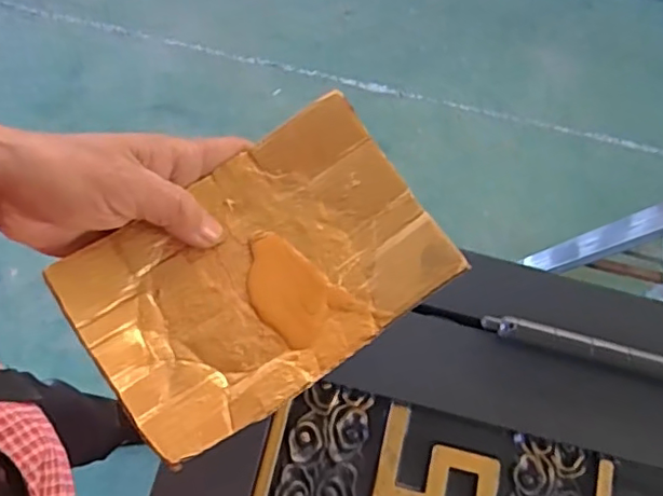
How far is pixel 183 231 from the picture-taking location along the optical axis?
29.4 centimetres

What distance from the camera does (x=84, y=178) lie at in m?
0.27

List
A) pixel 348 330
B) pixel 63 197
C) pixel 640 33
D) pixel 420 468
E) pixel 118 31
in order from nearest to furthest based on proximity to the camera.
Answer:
pixel 63 197 → pixel 348 330 → pixel 420 468 → pixel 118 31 → pixel 640 33

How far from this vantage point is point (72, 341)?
48.65 inches

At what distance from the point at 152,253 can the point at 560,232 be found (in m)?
1.25

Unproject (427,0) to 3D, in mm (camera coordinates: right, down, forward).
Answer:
(226, -587, 1495)

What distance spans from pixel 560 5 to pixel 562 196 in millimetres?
490

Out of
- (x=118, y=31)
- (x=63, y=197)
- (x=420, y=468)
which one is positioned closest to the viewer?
(x=63, y=197)

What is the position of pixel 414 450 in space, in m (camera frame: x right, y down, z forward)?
(0.065, 0.159, 0.496)

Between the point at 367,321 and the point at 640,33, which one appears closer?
the point at 367,321

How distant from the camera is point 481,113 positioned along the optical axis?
144.0cm

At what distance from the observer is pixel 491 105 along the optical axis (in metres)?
1.45

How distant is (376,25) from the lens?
1496 mm

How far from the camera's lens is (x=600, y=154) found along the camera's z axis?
1387 mm

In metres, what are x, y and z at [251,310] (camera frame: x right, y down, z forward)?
(-0.039, 0.030, 0.303)

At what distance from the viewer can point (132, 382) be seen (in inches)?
11.01

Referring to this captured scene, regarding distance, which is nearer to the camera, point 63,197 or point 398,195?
point 63,197

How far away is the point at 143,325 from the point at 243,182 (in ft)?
0.28

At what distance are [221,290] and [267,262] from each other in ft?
0.08

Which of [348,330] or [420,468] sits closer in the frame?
[348,330]

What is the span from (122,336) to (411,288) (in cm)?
13.7

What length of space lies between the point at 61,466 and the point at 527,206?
1.20m

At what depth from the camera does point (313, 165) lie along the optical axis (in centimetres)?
32.0
